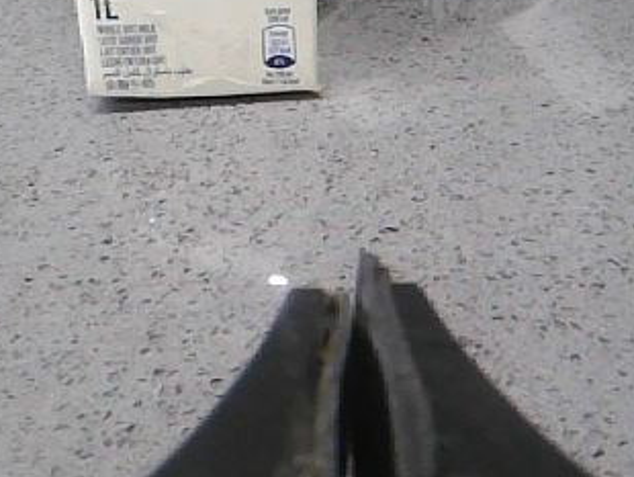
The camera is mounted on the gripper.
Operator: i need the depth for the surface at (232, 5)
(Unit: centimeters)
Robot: About 30.0 centimeters
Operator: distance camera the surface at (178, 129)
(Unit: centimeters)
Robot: About 30.8 centimeters
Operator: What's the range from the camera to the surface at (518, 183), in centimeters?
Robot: About 27.3 centimeters
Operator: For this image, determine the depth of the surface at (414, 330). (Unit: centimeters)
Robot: About 10.8 centimeters
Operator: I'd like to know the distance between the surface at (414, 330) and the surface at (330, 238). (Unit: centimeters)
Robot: About 14.9 centimeters
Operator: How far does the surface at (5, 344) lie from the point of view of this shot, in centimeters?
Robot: About 22.8 centimeters
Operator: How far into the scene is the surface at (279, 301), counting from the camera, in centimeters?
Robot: About 23.5 centimeters
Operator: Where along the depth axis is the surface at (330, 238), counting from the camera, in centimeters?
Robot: About 25.6 centimeters
